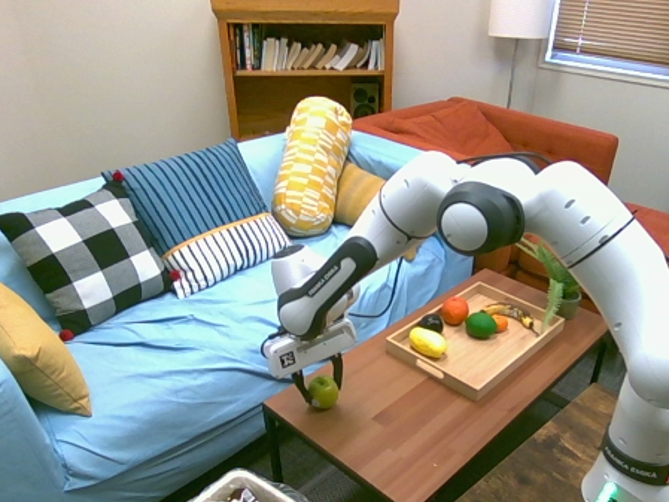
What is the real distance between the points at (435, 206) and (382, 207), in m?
0.09
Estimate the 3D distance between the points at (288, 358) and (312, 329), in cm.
18.8
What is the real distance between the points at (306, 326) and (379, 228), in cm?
23.0
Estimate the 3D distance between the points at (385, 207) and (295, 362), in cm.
43.8
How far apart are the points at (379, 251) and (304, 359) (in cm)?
37.9
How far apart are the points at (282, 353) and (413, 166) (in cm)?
49.8
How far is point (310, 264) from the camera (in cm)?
113.1
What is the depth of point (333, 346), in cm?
127.1
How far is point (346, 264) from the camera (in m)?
0.97
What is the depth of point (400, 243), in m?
0.96
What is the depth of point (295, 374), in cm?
125.7
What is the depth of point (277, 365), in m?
1.22
